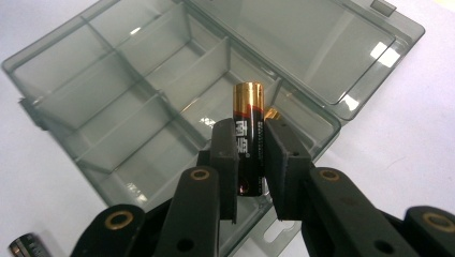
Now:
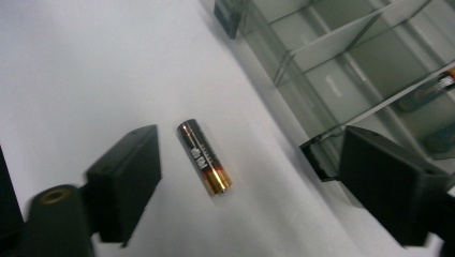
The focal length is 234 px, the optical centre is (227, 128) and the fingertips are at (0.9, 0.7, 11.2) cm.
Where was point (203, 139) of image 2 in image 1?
[32, 253]
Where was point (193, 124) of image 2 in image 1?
[25, 240]
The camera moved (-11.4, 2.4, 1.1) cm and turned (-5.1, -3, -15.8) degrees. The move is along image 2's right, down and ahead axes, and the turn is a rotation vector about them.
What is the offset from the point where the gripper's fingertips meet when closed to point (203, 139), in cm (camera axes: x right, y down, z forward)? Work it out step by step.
In image 1: (32, 253)
Lens distortion: small
With the camera's turn undone = (32, 253) rotated by (5.1, 3, 15.8) degrees = (36, 172)
Parallax in x = 36 - 203 = -167 px
Pixels from centre = 36 - 227 = -191 px
Depth = (focal length * move right - pixels from centre * move ahead) / parallax = (234 * (-11.4) - (-191) * 1.1) / (-167) = (-2667.6 - (-210.1)) / (-167) = -2457.5 / (-167) = 14.7 cm
Right of the camera = (x - centre x) * depth / focal length = (203 - 227) * 14.7 / 234 = -1.5 cm
Down from the camera = (y - centre y) * depth / focal length = (139 - 128) * 14.7 / 234 = 0.7 cm
From the fingertips = (right, down, depth) - fingertips = (-1.5, 0.7, 14.7) - (0.9, 0.7, 11.2) = (-2.4, 0.0, 3.5) cm
Between the fingers? no
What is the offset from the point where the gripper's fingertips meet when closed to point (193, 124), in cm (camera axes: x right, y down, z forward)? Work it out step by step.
In image 1: (25, 240)
Lens distortion: small
With the camera's turn undone = (25, 240) rotated by (5.1, 3, 15.8) degrees = (32, 159)
Parallax in x = 32 - 193 = -161 px
Pixels from centre = 32 - 227 = -195 px
Depth = (focal length * move right - pixels from centre * move ahead) / parallax = (234 * (-11.4) - (-195) * 1.1) / (-161) = (-2667.6 - (-214.5)) / (-161) = -2453.1 / (-161) = 15.2 cm
Right of the camera = (x - centre x) * depth / focal length = (193 - 227) * 15.2 / 234 = -2.2 cm
Down from the camera = (y - centre y) * depth / focal length = (124 - 128) * 15.2 / 234 = -0.3 cm
From the fingertips = (right, down, depth) - fingertips = (-2.2, -0.3, 15.2) - (0.9, 0.7, 11.2) = (-3.1, -1.0, 4.0) cm
Between the fingers? no
